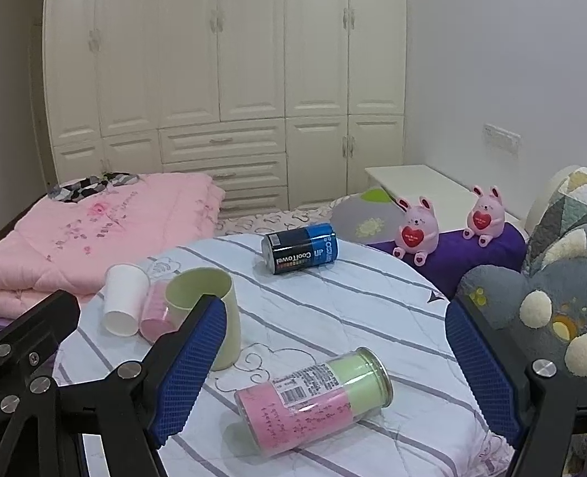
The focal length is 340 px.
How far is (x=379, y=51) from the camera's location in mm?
1875

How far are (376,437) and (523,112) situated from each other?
1298 millimetres

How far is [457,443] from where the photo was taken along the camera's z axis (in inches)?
10.18

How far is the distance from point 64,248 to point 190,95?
1261mm

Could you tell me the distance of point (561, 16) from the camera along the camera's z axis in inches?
27.99

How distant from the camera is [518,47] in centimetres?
97.1

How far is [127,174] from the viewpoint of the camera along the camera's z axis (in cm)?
151.2

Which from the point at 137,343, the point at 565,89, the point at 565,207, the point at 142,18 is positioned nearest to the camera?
the point at 137,343

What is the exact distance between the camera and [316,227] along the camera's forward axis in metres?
0.548

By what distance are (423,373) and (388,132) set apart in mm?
2027

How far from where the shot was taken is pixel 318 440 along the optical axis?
28.1cm

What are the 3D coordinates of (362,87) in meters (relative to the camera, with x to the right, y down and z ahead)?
(0.416, -0.948, 1.968)

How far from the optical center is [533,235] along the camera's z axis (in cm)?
82.6

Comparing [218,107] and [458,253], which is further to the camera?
[218,107]

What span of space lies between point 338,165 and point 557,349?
1795 mm

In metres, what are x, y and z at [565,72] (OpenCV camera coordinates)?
(0.908, -0.552, 0.781)

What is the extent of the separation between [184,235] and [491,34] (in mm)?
1489

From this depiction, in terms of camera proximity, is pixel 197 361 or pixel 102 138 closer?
pixel 197 361

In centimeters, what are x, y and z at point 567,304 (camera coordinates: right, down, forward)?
(59.5, 16.2, 56.7)

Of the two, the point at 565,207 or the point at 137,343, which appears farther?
the point at 565,207

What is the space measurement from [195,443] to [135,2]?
2.184 metres

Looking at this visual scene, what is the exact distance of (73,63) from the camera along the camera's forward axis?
160.3cm

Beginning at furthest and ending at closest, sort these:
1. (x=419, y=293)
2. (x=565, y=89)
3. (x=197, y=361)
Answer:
(x=565, y=89), (x=419, y=293), (x=197, y=361)
